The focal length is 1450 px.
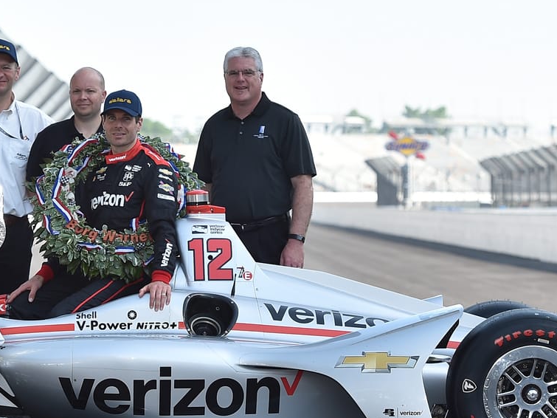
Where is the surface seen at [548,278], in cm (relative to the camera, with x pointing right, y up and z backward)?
(360, -92, -2019)

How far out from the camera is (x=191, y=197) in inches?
242

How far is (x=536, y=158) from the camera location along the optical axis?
4591cm

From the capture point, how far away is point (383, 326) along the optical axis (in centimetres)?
588

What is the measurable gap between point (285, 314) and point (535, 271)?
16589mm

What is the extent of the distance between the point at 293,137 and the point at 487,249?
24.6 meters

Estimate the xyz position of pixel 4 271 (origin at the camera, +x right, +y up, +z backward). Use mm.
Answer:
(-1300, -301, -6851)

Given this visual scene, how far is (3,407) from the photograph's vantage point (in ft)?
21.0

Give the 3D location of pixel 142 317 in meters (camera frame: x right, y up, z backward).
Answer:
(-0.56, -0.45, -5.98)

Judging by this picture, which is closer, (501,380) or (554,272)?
(501,380)

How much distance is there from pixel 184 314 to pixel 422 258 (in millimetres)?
20795

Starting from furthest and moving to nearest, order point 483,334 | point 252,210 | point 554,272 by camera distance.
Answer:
point 554,272 > point 252,210 > point 483,334

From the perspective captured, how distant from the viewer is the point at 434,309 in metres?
6.24

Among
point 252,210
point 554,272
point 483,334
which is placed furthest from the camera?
point 554,272

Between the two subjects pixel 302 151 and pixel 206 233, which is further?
pixel 302 151

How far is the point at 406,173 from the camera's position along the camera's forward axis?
5630 cm

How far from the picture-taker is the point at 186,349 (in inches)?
231

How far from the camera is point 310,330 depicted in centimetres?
608

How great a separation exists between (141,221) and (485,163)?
4508 cm

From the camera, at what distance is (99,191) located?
6084 millimetres

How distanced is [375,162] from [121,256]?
5313 cm

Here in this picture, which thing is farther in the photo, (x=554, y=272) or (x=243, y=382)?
(x=554, y=272)

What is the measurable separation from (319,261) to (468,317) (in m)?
18.9
